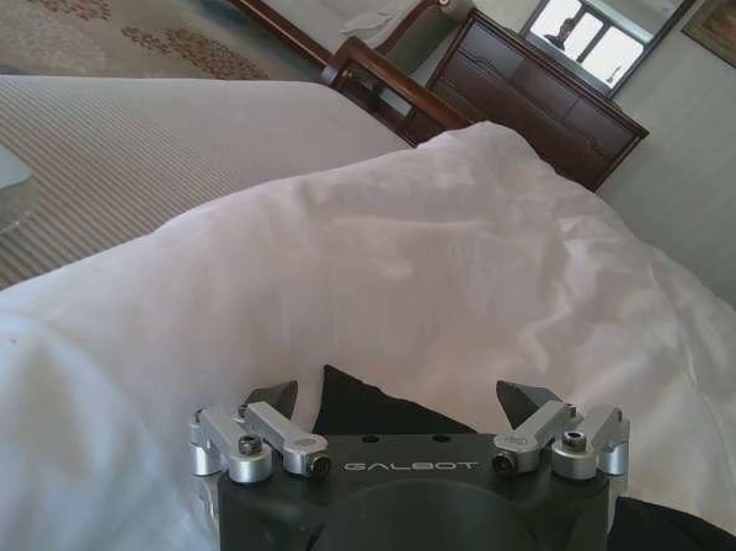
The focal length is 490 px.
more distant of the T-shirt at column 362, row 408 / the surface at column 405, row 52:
surface at column 405, row 52
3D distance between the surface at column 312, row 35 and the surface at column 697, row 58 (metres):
2.2
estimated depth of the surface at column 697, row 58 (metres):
2.8
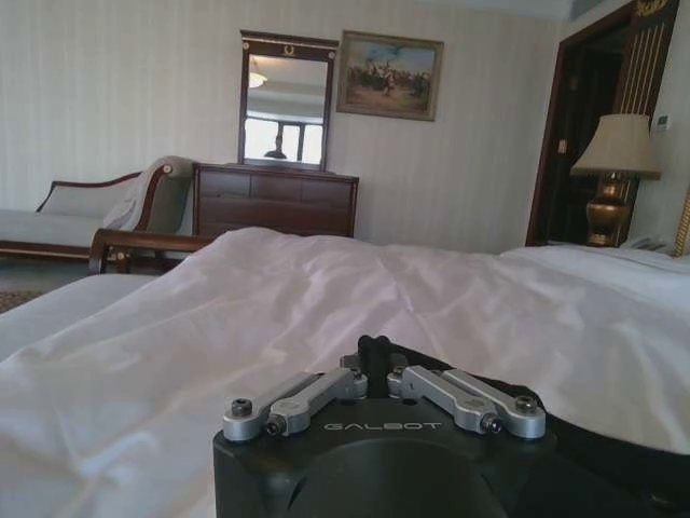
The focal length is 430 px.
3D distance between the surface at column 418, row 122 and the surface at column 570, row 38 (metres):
1.3
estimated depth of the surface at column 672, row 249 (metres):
2.1
